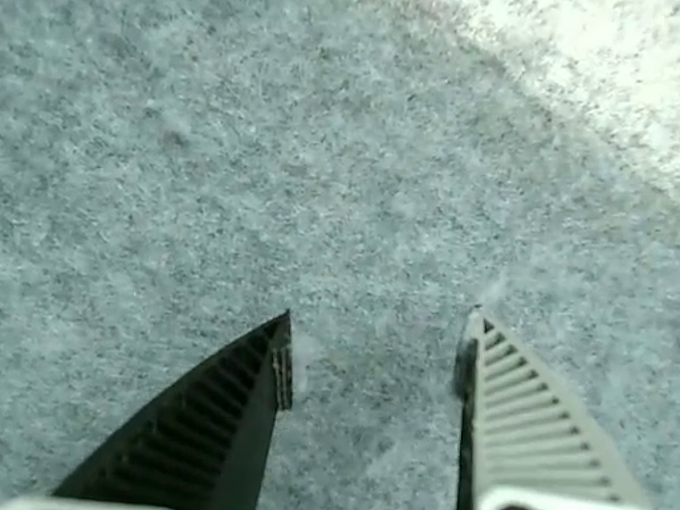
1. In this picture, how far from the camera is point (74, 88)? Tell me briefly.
Point (74, 88) sits 133 millimetres from the camera.
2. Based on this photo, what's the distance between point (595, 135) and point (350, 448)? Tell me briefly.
The distance separating point (595, 135) and point (350, 448) is roughly 106 millimetres.
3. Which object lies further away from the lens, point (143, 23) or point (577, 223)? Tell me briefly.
Of point (143, 23) and point (577, 223), the one farther from the camera is point (577, 223).
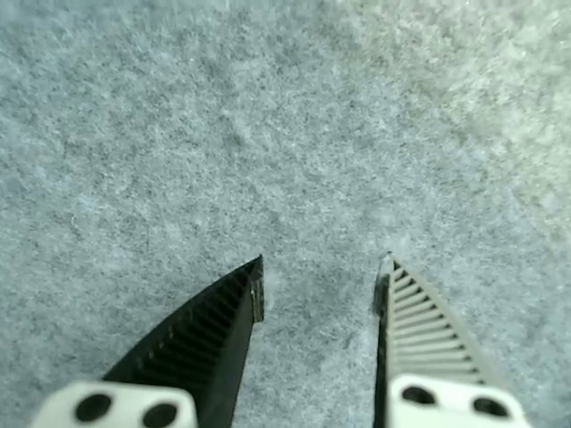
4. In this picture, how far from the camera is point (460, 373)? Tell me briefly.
Point (460, 373) sits 79 millimetres from the camera.
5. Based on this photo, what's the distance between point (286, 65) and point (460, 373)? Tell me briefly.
The distance separating point (286, 65) and point (460, 373) is roughly 95 millimetres.
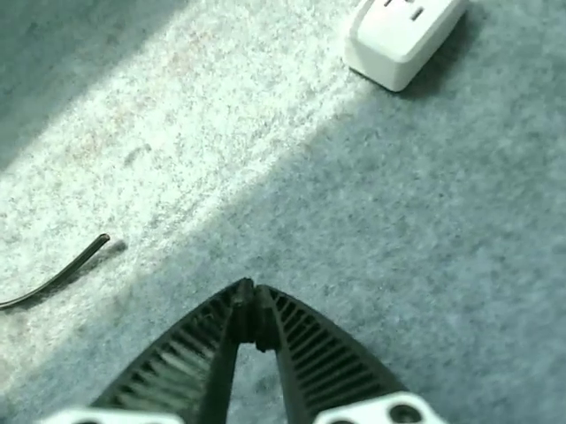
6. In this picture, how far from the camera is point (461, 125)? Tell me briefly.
Point (461, 125) sits 148 millimetres from the camera.
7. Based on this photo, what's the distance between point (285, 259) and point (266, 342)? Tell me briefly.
The distance separating point (285, 259) and point (266, 342) is roughly 49 millimetres.
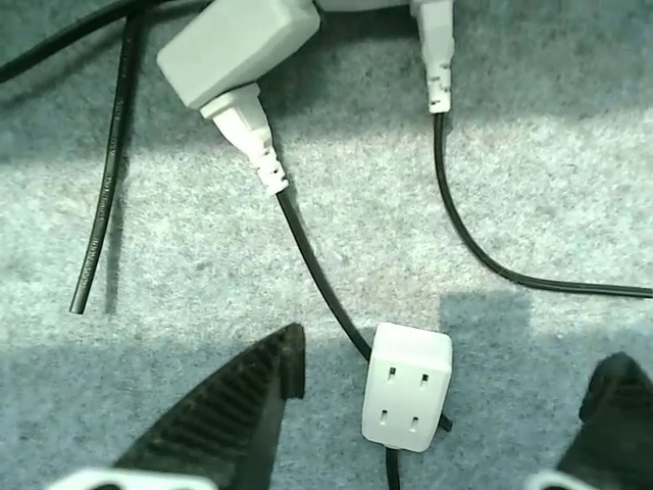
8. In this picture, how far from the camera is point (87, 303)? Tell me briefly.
Point (87, 303) sits 196 millimetres from the camera.
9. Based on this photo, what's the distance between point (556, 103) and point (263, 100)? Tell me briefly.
The distance separating point (556, 103) and point (263, 100) is roughly 106 millimetres.
